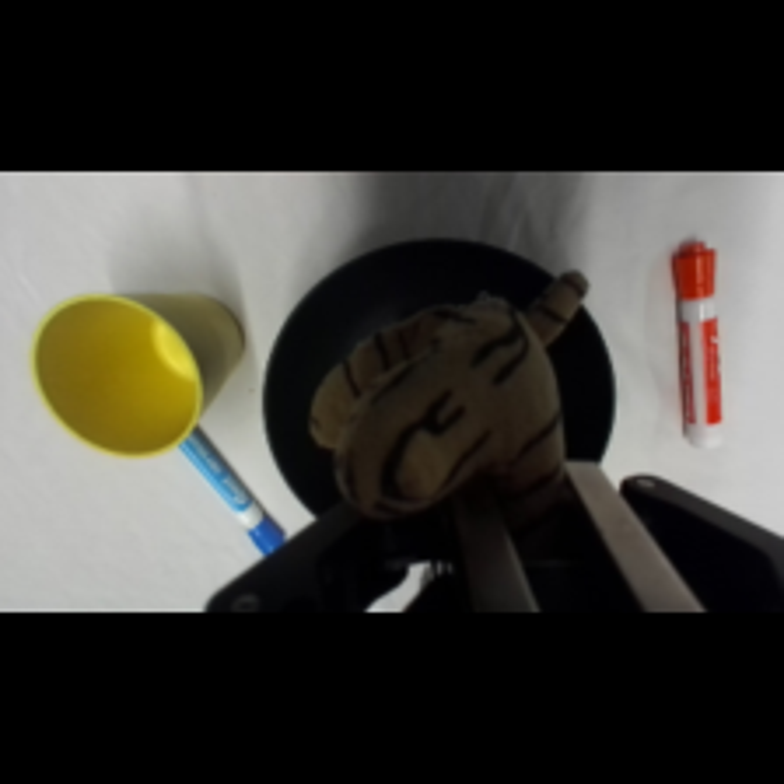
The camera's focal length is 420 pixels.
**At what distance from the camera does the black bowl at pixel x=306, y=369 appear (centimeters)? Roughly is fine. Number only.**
23

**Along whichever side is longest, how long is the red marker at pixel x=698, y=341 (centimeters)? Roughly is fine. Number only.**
12

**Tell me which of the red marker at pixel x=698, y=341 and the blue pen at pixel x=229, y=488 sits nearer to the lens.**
red marker

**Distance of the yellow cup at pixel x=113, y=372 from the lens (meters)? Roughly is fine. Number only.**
0.24

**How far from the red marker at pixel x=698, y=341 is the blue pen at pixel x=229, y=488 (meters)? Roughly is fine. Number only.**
0.30

